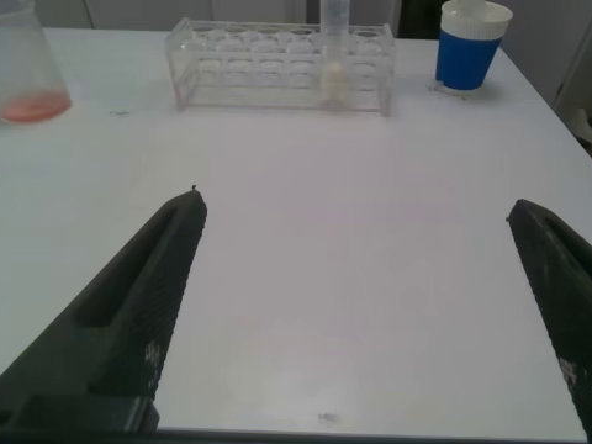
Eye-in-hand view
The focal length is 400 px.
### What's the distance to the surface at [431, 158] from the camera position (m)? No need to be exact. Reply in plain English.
Somewhere near 0.38 m.

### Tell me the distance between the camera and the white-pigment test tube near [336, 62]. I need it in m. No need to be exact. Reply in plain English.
Approximately 0.42 m.

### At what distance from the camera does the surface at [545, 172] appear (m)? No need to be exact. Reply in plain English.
I'd say 0.36 m.

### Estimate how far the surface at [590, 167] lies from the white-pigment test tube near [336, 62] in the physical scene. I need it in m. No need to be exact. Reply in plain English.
Just about 0.27 m.

